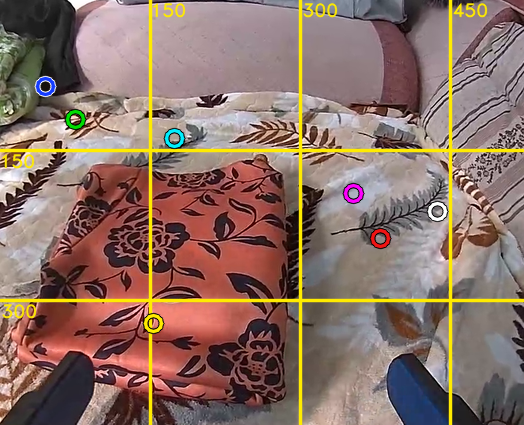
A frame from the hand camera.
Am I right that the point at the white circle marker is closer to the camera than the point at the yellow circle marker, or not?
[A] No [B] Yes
[A]
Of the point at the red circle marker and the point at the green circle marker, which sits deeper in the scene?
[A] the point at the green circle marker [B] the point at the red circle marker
[A]
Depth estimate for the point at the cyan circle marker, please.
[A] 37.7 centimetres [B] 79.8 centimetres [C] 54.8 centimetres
[C]
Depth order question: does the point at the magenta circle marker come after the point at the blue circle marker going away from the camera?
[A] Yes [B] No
[B]
